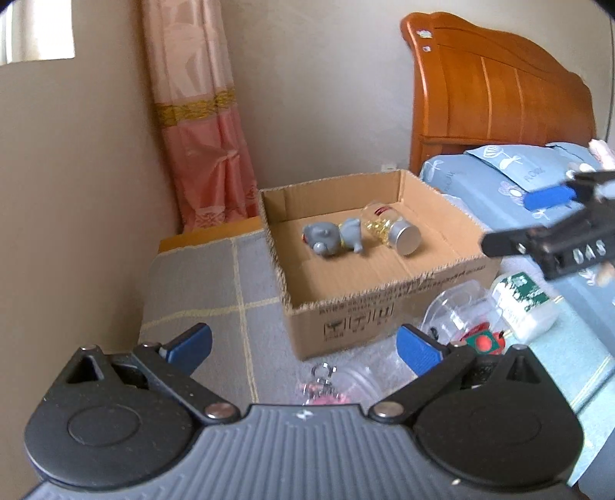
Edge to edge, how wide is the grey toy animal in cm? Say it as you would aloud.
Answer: four centimetres
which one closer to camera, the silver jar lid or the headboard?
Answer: the silver jar lid
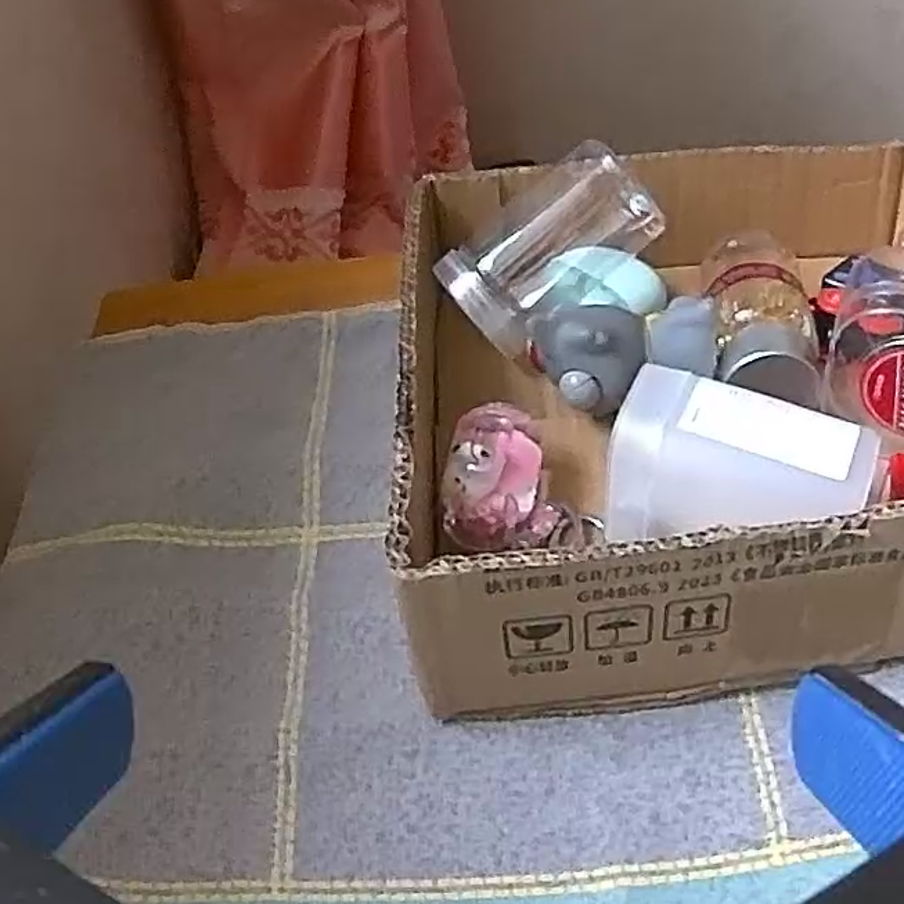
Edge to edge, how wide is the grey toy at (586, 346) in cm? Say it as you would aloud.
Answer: four centimetres
